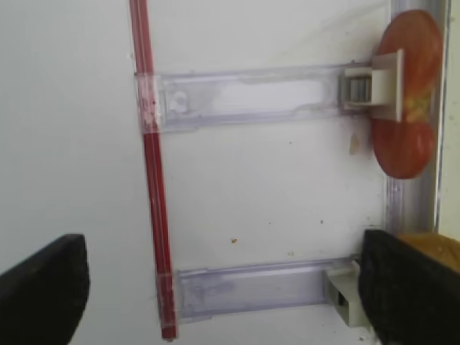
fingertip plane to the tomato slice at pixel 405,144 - 10 centimetres
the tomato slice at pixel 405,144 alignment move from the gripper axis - Right: 10 centimetres and up: 0 centimetres
